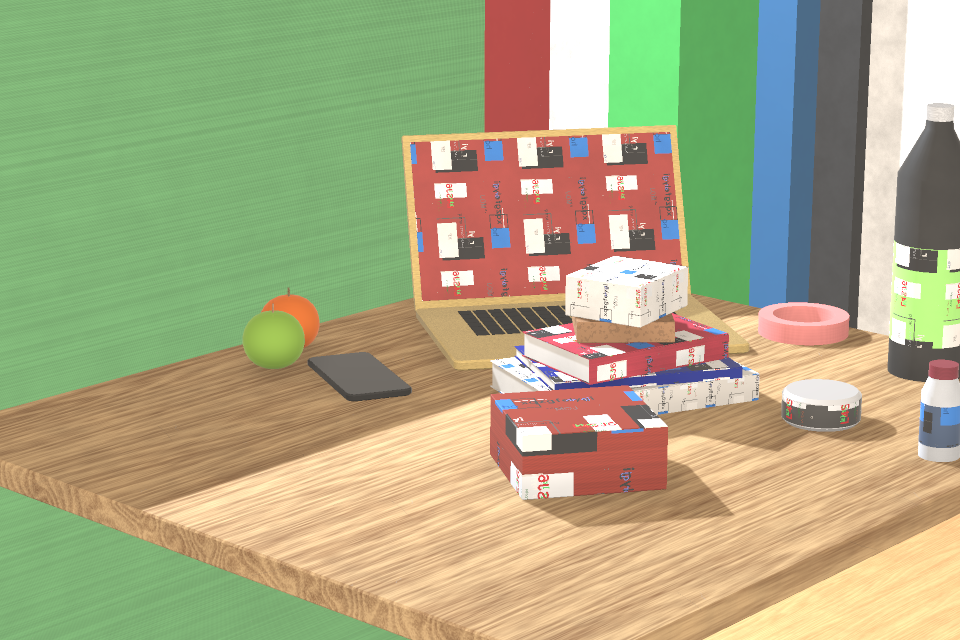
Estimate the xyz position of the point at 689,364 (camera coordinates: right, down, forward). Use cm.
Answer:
(23.0, 4.9, 253.3)

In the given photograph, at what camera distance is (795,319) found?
2.856 metres

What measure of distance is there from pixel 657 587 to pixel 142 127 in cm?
102.8

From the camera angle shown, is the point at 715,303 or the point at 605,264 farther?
the point at 715,303

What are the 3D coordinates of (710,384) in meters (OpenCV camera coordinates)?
(0.253, 0.071, 2.524)

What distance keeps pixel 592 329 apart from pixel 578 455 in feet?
0.981

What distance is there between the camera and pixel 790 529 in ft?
7.102

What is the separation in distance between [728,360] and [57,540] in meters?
0.842

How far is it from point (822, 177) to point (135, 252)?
2736 mm

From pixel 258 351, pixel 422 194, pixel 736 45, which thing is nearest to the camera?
pixel 258 351

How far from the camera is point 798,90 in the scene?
179.81 inches

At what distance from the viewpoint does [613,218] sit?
2.946 meters

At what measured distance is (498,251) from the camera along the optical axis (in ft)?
9.549

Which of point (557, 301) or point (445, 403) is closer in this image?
point (445, 403)

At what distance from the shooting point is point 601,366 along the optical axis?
8.090ft

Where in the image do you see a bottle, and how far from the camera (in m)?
(927, 252), 2.585 m

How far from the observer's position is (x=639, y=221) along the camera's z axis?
295.3 cm

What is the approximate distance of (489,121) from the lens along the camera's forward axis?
486.0 centimetres
